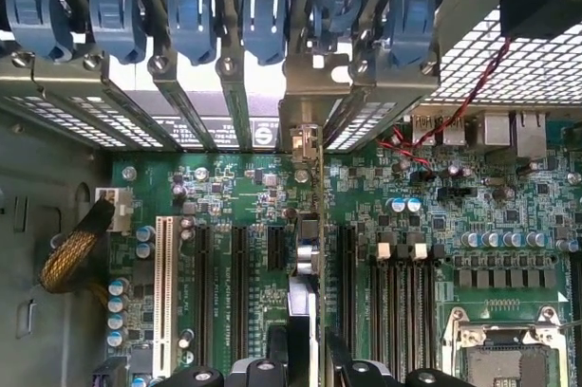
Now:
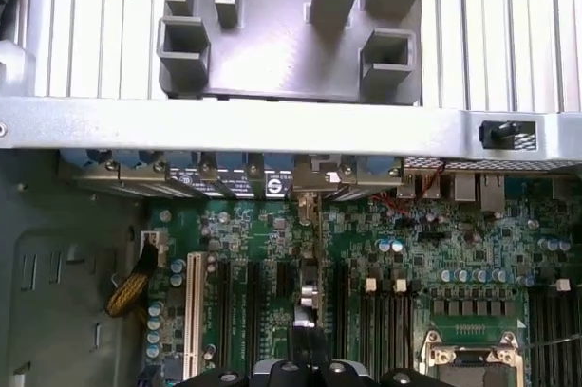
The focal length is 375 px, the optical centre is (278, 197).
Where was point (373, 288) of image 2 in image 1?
[386, 255]
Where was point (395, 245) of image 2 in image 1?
[411, 203]
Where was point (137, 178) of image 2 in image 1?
[59, 80]
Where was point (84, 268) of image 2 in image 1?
[5, 224]
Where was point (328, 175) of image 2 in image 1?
[336, 72]
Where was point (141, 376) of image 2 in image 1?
[99, 370]
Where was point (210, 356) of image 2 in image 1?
[186, 343]
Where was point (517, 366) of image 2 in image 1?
[560, 348]
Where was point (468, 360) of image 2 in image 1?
[501, 342]
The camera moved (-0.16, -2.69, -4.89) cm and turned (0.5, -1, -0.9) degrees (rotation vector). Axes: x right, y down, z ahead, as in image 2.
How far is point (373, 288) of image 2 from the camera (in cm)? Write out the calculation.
Same point in image 1: (386, 255)
Lens distortion: small
Corrected for the turn = (386, 255) rotated by (-0.5, 1, 0.9) degrees = (392, 260)
Disparity in y = 260 − 288 = -28 px
Pixels from centre = 260 − 197 = 63 px
Depth = (focal length × move down − pixels from centre × move ahead) / disparity = (375 × (-2.69) − 63 × (-4.89)) / (-28) = (-1008.75 − (-308.07)) / (-28) = -700.68 / (-28) = 25.0 cm
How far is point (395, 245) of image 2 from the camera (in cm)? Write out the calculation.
Same point in image 1: (411, 203)
Lens distortion: small
Corrected for the turn = (411, 203) rotated by (-0.5, 1, 0.9) degrees = (418, 208)
Disparity in y = 208 − 245 = -37 px
Pixels from centre = 208 − 197 = 11 px
Depth = (focal length × move down − pixels from centre × move ahead) / disparity = (375 × (-2.69) − 11 × (-4.89)) / (-37) = (-1008.75 − (-53.79)) / (-37) = -954.96 / (-37) = 25.8 cm
